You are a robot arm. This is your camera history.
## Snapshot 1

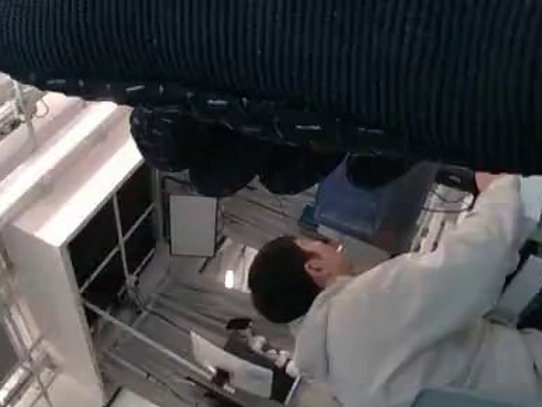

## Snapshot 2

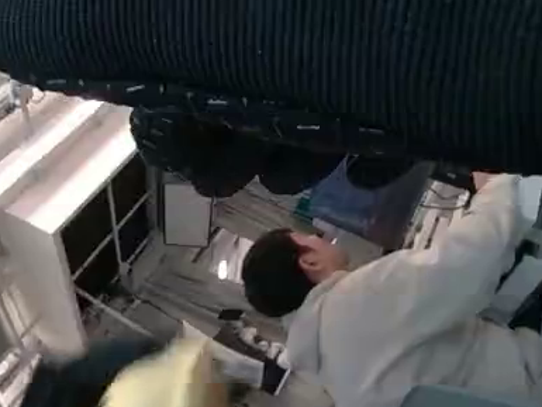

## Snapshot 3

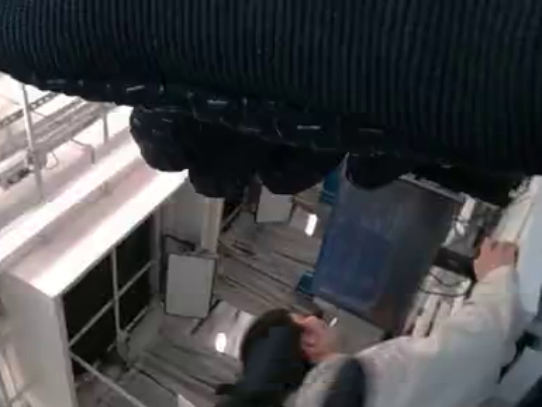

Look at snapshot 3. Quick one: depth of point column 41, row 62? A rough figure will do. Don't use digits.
eight centimetres
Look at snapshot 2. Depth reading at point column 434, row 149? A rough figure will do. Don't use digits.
eight centimetres
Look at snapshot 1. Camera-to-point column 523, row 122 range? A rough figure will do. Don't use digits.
seven centimetres
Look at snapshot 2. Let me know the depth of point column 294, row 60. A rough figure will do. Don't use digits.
eight centimetres
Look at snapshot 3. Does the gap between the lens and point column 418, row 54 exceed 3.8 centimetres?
yes
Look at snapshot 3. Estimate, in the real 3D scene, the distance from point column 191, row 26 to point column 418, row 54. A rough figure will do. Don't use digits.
three centimetres
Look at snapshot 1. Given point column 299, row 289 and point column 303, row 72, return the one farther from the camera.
point column 299, row 289
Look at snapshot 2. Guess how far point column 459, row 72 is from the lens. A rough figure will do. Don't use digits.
seven centimetres
